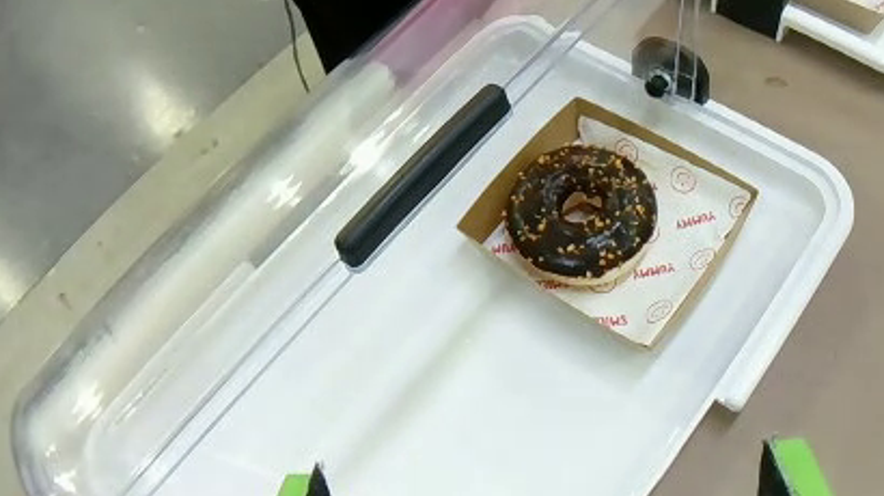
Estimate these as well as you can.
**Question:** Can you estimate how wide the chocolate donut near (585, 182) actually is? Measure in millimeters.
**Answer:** 89 millimetres

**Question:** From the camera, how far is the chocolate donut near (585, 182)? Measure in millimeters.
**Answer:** 489 millimetres or so.

